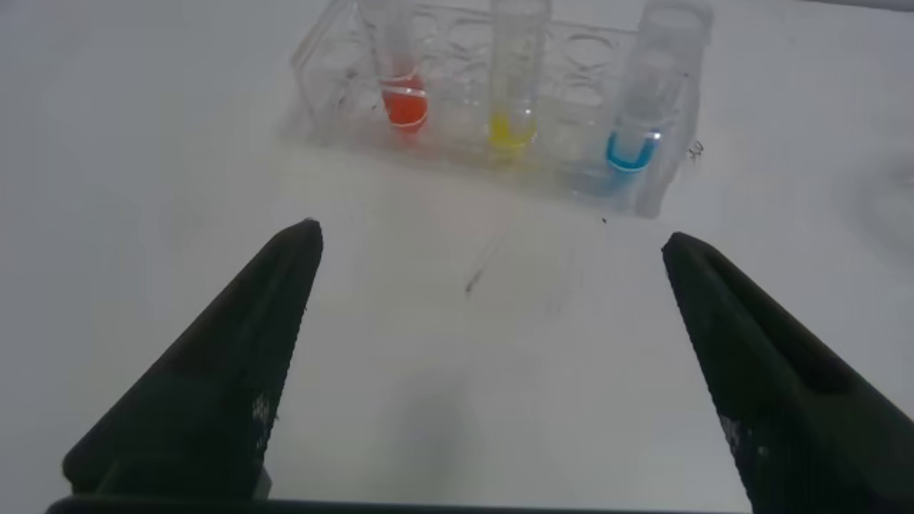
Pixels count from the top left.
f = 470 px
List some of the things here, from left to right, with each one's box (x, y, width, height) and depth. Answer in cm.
clear plastic test tube: [358, 0, 70, 134], 24.4 cm
clear plastic test tube: [607, 0, 106, 173], 21.5 cm

